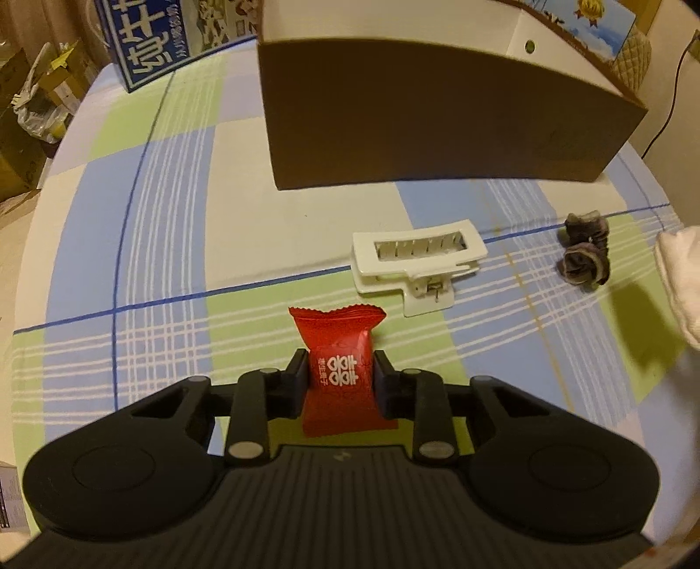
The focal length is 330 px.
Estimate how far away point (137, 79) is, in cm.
28.8
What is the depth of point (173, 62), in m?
0.307
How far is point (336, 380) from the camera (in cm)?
13.5
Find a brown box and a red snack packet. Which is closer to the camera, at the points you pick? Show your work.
Brown box: at (370, 95), depth ≈ 16.8 cm
Red snack packet: at (339, 404), depth ≈ 13.2 cm
Depths: 13.2 < 16.8
Closer: red snack packet
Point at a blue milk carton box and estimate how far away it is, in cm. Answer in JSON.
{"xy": [154, 38], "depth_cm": 25.9}
